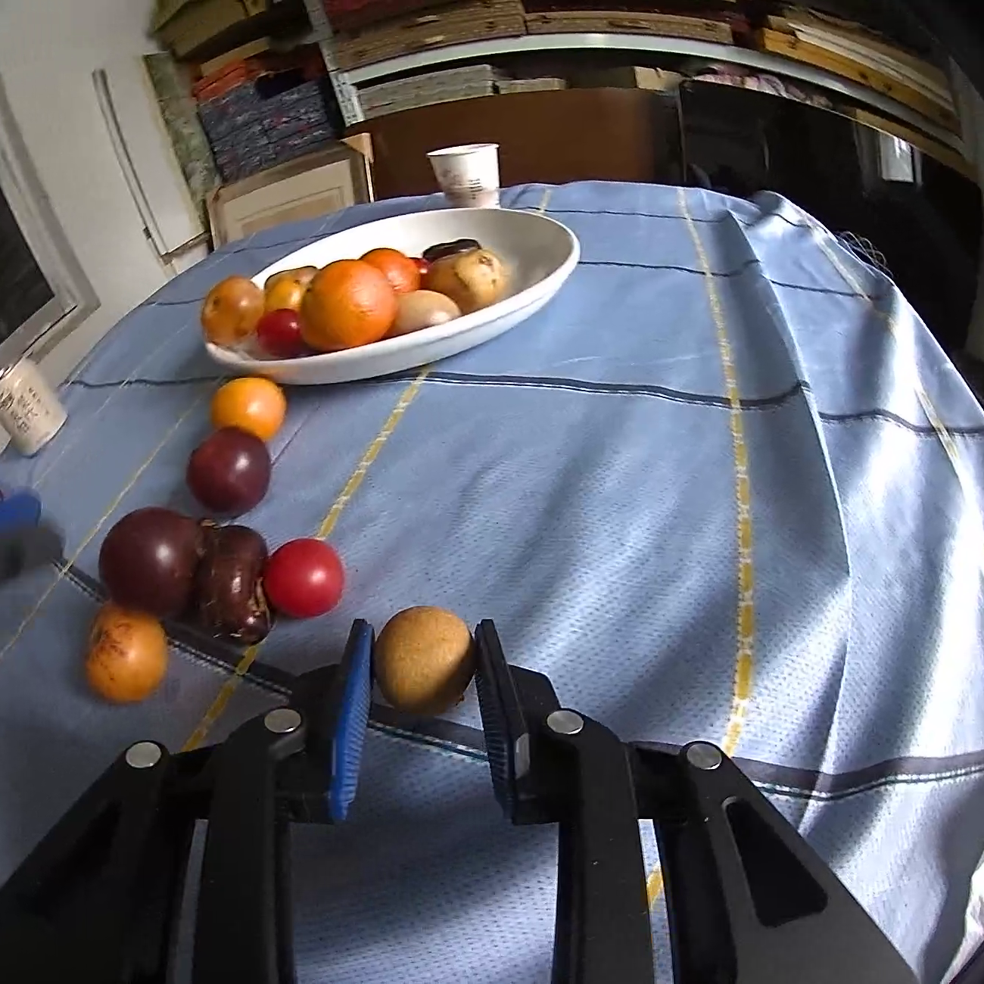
(1) Say the orange fruit at <252, 404> is blown rightward. Does it drift toward the middle or the edge of the image?
Solution: the middle
(2) If the robot pushed the tan round fruit at <424, 664> sideways toward the orange fruit at <252, 404>, would it push to the right or left, as seen by the camera?
Solution: left
